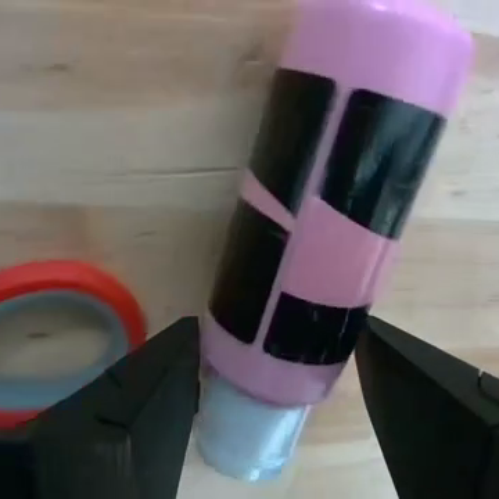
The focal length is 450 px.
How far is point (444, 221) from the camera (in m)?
0.13
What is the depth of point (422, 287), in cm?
13.7
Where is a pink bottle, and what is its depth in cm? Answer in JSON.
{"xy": [370, 75], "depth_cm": 7.2}
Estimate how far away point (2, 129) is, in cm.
9.2
